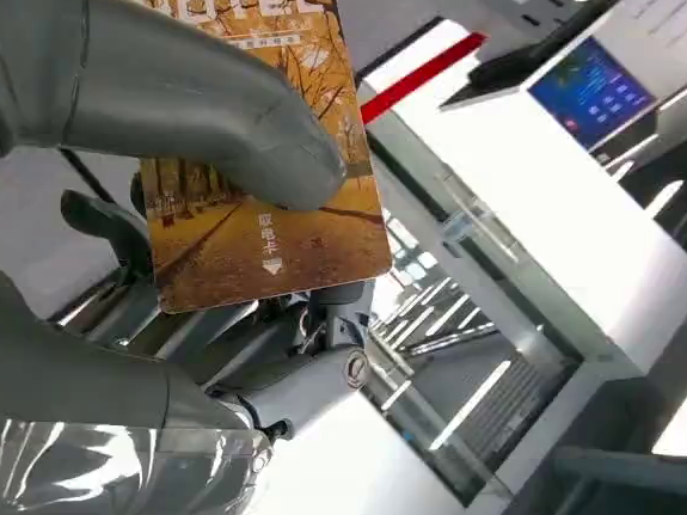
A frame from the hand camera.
Question: What's the depth to the surface at column 549, row 54? Round it.
Answer: 4 feet

Question: What's the depth to the surface at column 569, row 10? Round it.
Answer: 4 feet

Question: What's the depth to the surface at column 546, row 485? Round it.
Answer: 11 feet

